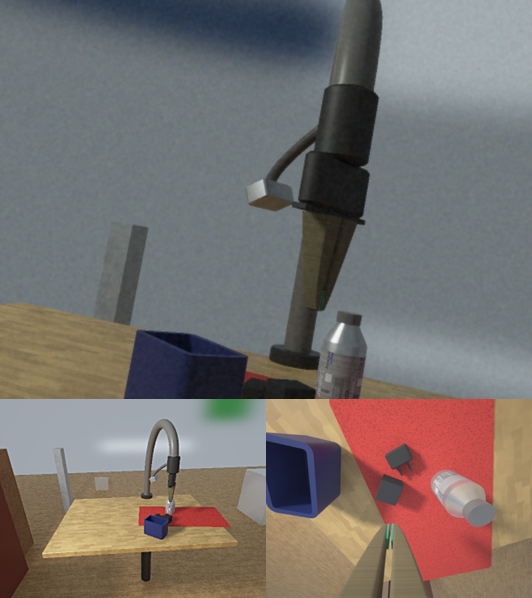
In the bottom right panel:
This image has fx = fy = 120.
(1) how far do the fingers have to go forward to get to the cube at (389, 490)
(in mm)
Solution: ~81 millimetres.
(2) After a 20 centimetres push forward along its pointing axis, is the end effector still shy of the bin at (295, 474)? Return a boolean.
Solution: False
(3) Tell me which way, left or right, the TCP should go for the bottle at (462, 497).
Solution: Right.
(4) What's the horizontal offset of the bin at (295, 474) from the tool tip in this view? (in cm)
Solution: 16.6 centimetres to the left.
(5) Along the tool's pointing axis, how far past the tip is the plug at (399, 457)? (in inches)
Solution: ~3.8 inches.
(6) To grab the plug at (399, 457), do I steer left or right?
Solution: Right.
